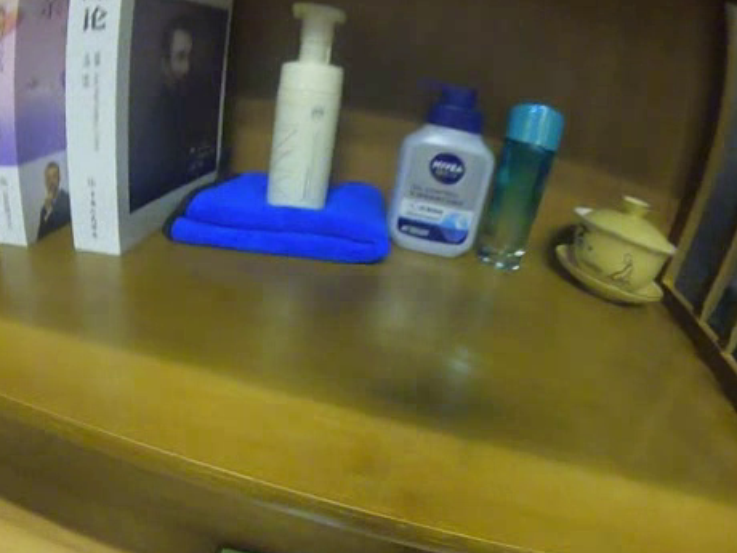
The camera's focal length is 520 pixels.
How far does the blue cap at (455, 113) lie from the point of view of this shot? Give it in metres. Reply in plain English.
Somewhere near 0.325 metres.

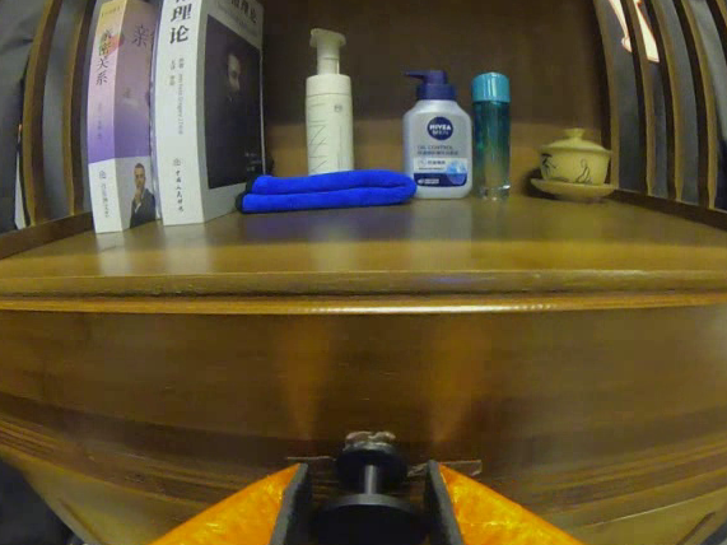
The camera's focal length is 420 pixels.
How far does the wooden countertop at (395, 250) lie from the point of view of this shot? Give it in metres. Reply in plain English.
Somewhere near 0.161 metres.

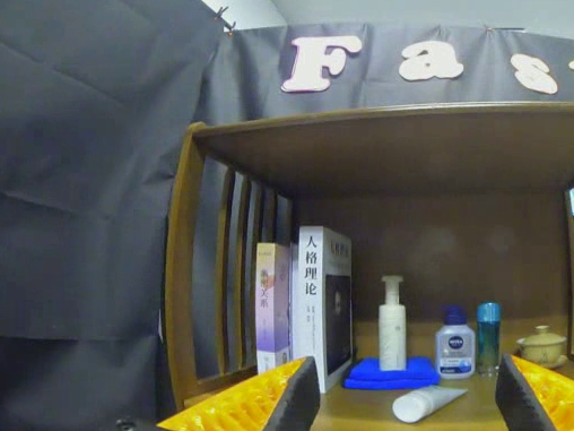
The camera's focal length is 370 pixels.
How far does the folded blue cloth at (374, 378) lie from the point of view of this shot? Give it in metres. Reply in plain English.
Somewhere near 0.462 metres.

